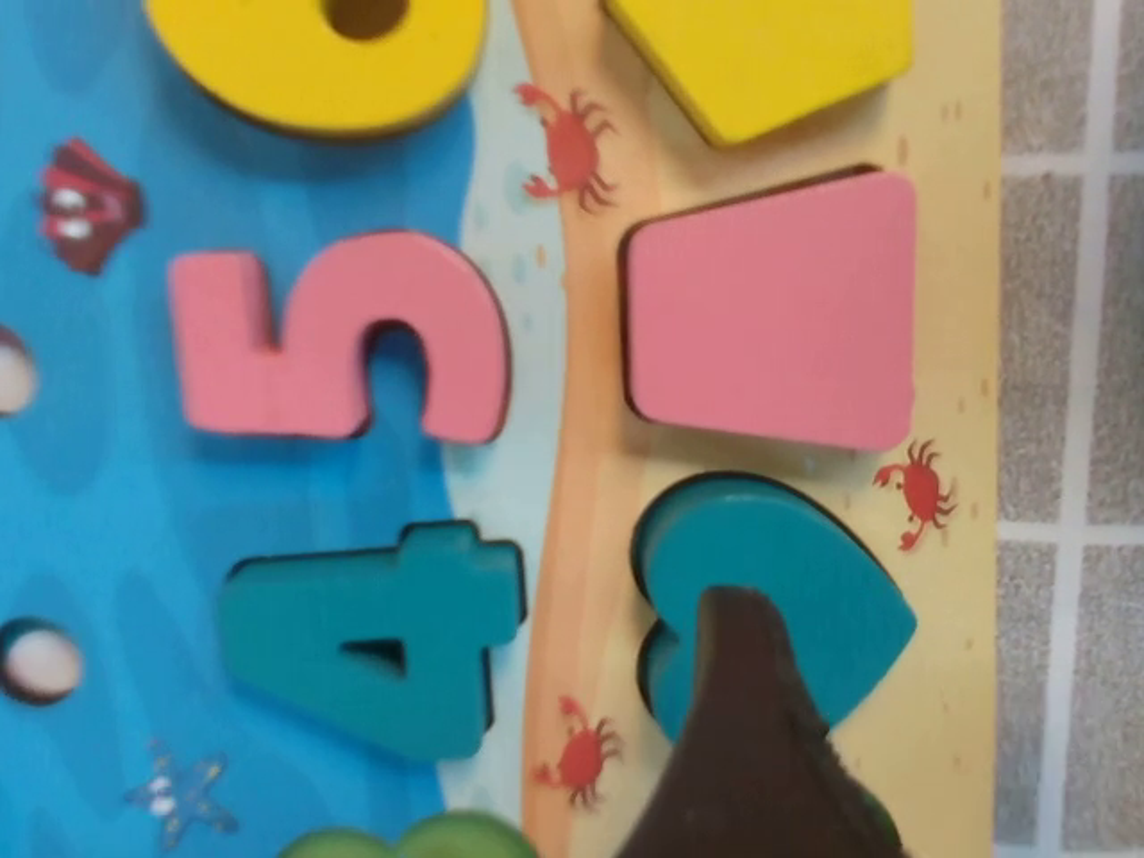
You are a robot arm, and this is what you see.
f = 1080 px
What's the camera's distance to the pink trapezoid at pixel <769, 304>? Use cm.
12.7 cm
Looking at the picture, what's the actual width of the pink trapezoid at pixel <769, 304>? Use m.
0.034 m
